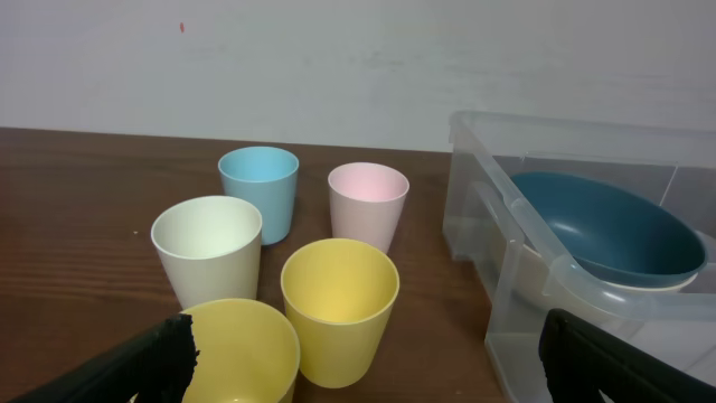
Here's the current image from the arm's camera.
How far would my fingertips travel in a straight line to get to the blue bowl near [630, 242]? Answer in a sentence.

The Euclidean distance from the gripper fingertips to the blue bowl near [630, 242] is 14.3 inches.

